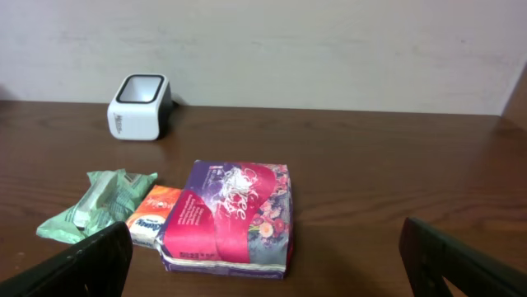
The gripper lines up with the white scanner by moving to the left.
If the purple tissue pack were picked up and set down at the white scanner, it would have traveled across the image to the left.
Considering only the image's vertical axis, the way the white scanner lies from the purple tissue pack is up.
